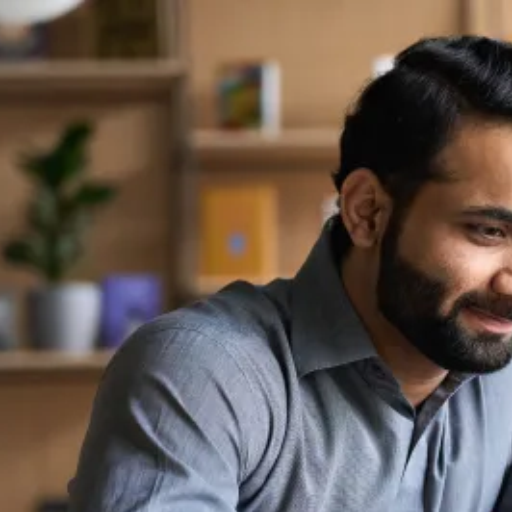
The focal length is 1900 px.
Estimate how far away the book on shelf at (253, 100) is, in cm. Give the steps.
Opposite edges: (249, 61), (249, 129)
True span ≈ 19.1 cm
Apparent span = 129 − 61 = 68 px
Depth = focal length × true span ÷ apparent span = 1900 × 19.1 ÷ 68 = 533.7 cm
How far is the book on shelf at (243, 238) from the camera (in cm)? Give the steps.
Opposite edges: (237, 184), (237, 279)
True span ≈ 26.4 cm
Apparent span = 279 − 184 = 95 px
Depth = focal length × true span ÷ apparent span = 1900 × 26.4 ÷ 95 = 528.0 cm
